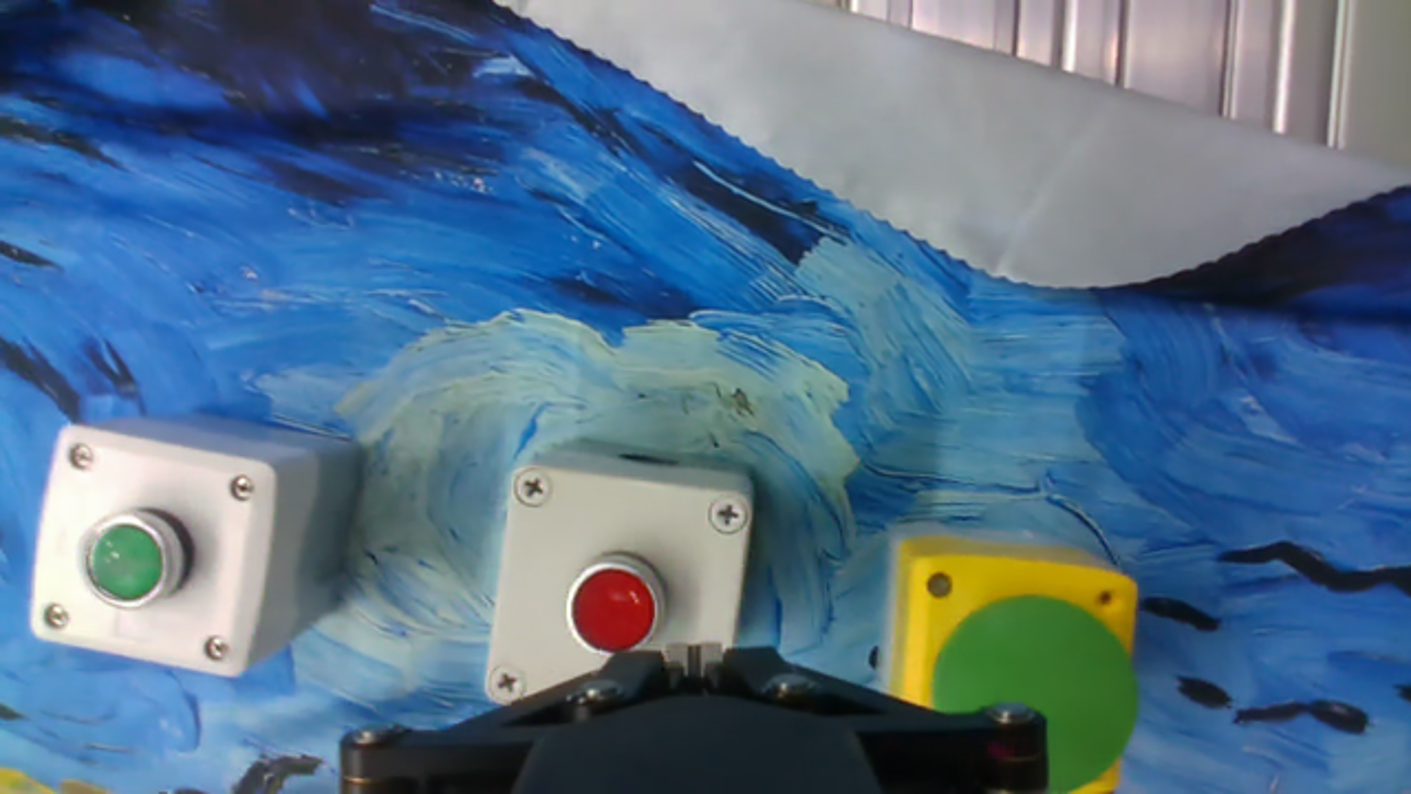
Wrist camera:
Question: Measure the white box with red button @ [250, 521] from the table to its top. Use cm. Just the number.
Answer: 7.8

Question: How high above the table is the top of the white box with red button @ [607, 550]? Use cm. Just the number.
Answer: 9.5

